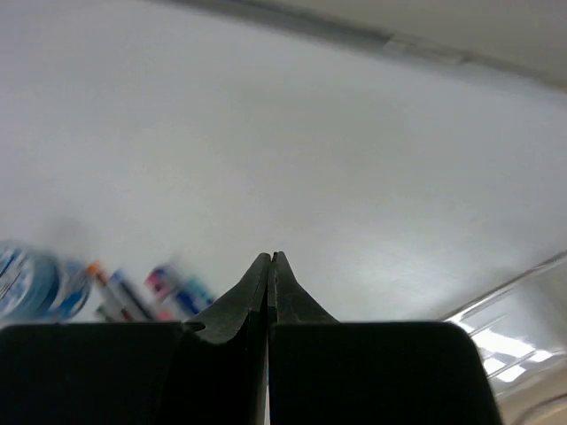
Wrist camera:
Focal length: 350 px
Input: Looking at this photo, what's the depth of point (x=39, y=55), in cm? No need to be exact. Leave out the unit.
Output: 44
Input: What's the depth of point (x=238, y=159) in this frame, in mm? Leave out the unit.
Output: 363
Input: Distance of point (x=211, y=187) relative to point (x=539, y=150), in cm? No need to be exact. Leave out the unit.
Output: 32
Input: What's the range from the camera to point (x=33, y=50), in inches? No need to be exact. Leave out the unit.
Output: 17
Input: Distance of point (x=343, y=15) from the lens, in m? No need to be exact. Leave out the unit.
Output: 0.42
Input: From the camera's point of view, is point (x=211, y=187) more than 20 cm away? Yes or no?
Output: yes
